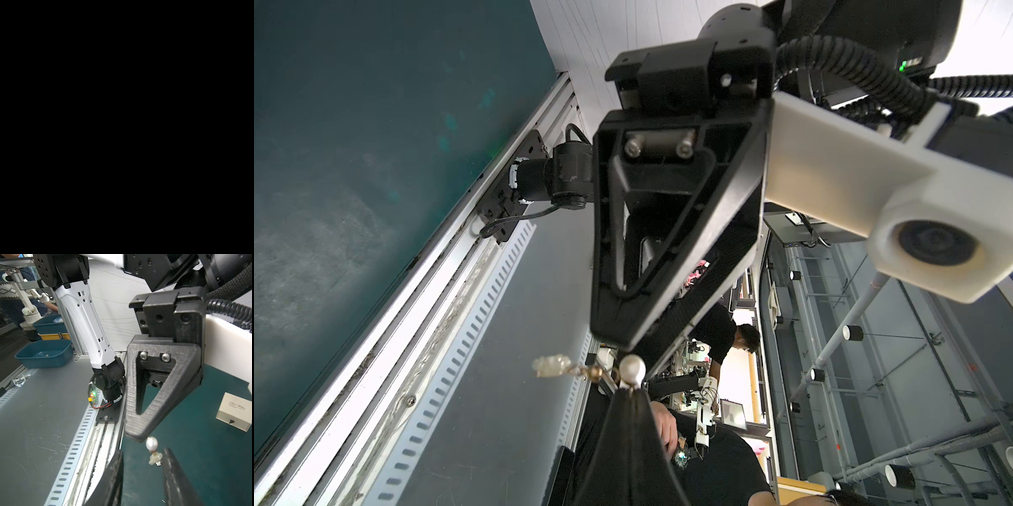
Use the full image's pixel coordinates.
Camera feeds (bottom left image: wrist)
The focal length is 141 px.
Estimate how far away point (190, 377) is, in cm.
11.8
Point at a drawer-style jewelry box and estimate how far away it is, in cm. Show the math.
Position in the image: (236, 411)
Edges: (231, 425), (241, 397)
Span in the image = √((241 − 231)² + (425 − 397)²) = 30 px
Real span ≈ 9.2 cm
Depth = focal length × real span / span in the image = 141 × 9.2 / 30 = 43.2 cm
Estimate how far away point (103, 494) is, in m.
0.07
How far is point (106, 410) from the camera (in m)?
0.47
